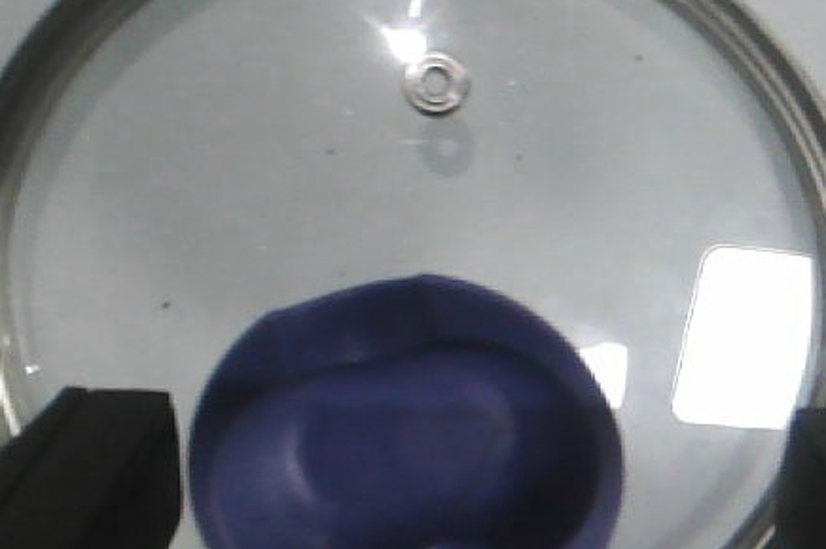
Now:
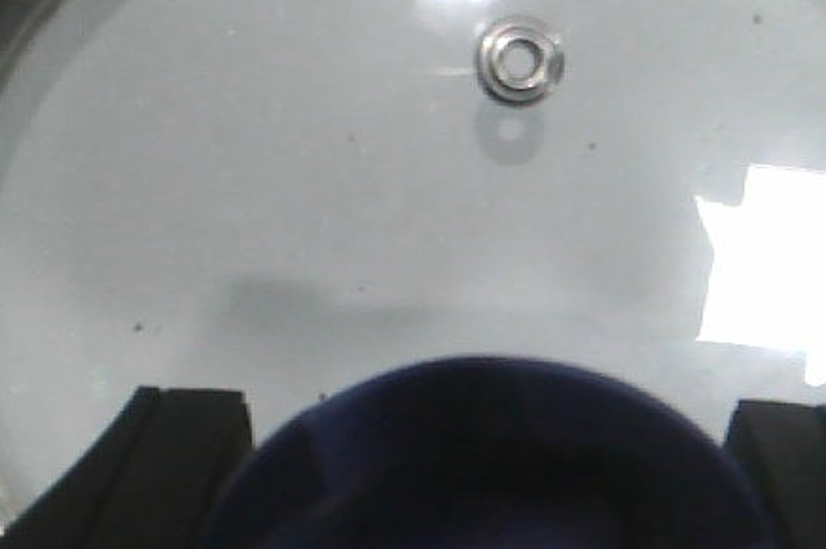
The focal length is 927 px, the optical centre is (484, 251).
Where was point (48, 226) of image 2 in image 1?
[83, 219]
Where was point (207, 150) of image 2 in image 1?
[207, 159]
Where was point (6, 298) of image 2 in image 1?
[49, 276]
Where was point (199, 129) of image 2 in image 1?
[201, 143]
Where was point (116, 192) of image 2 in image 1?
[136, 192]
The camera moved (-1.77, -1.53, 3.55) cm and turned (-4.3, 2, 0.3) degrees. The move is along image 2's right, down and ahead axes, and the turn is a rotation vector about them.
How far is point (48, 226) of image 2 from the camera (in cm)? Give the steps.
Same point in image 1: (83, 219)
Lens distortion: small
Corrected for the turn = (83, 219) rotated by (4.3, -2, -0.3) degrees = (41, 150)
Shift in y = 150 − 226 = -76 px
Pixels from centre = 150 − 251 = -101 px
Depth = (focal length × move down − pixels from centre × move ahead) / shift = (927 × (-1.53) − (-101) × 3.55) / (-76) = (-1418.31 − (-358.55)) / (-76) = -1059.76 / (-76) = 13.9 cm
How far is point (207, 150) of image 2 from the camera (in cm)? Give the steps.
Same point in image 1: (207, 159)
Lens distortion: small
Corrected for the turn = (207, 159) rotated by (4.3, -2, -0.3) degrees = (168, 88)
Shift in y = 88 − 150 = -62 px
Pixels from centre = 88 − 251 = -163 px
Depth = (focal length × move down − pixels from centre × move ahead) / shift = (927 × (-1.53) − (-163) × 3.55) / (-62) = (-1418.31 − (-578.65)) / (-62) = -839.66 / (-62) = 13.5 cm
